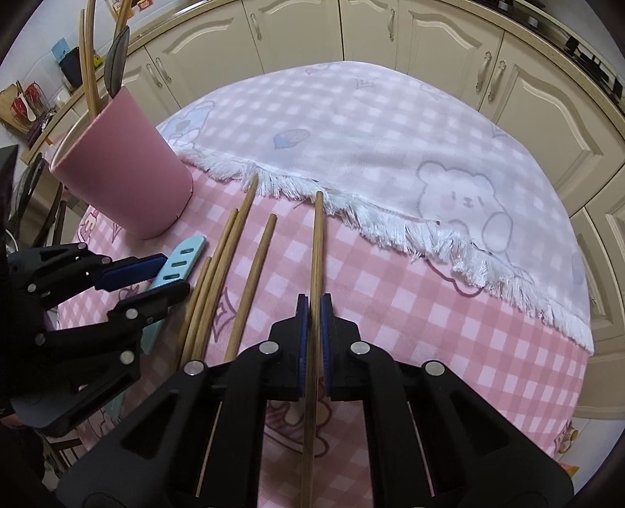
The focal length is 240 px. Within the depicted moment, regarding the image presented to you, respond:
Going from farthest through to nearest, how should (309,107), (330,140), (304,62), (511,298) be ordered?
(304,62) → (309,107) → (330,140) → (511,298)

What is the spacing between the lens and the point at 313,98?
0.690 feet

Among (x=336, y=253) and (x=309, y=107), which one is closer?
(x=336, y=253)

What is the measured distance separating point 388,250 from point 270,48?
1133mm

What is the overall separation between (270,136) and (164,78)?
0.99m

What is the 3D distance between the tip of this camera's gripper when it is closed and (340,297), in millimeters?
15

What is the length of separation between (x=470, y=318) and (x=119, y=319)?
20.0cm

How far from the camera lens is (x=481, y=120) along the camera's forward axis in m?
0.17

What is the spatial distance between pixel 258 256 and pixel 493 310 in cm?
15.6

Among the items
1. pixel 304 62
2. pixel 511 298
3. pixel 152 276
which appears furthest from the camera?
pixel 304 62

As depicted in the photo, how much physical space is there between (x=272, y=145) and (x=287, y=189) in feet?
0.17

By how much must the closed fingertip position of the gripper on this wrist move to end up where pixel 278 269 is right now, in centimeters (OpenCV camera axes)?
(-2.4, -1.9, 1.8)

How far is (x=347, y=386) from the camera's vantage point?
66 millimetres

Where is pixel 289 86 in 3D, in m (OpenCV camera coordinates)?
(-0.028, -0.170, 0.227)

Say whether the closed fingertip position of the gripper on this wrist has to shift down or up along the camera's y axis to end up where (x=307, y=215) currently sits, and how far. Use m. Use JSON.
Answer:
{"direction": "up", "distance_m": 0.053}

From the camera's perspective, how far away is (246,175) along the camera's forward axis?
175 millimetres

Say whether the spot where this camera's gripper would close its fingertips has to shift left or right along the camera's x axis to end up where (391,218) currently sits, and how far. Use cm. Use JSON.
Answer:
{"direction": "right", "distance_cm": 4.7}

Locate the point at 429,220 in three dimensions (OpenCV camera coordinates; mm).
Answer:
(73, -12, 140)

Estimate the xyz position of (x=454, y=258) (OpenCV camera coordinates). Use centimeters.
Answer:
(8.5, 1.1, 12.9)

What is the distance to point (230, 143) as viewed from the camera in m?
0.20

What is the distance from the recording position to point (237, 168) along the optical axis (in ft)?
0.59

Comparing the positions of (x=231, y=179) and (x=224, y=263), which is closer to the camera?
(x=224, y=263)

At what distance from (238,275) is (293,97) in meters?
0.18

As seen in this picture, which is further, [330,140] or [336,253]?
[330,140]

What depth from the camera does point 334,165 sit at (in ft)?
0.56

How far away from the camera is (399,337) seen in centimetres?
12.2

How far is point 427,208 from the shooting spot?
0.14m
